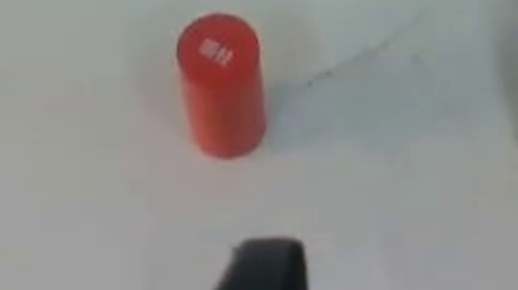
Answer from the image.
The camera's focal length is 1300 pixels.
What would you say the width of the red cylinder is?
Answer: 2.9 centimeters
